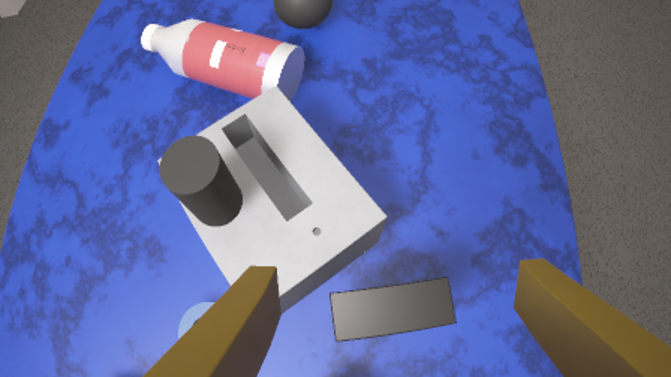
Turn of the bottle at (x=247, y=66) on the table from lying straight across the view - 21 degrees
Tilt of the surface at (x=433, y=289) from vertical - 90 degrees
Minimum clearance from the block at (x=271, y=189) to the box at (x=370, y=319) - 2.0 cm
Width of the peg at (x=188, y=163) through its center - 3.7 cm
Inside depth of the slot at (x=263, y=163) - 3.7 cm
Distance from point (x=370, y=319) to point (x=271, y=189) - 14.3 cm
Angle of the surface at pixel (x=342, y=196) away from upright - 90 degrees
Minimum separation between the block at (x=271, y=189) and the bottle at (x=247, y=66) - 1.2 cm
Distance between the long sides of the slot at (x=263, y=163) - 2.2 cm
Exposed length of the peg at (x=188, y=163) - 6.1 cm
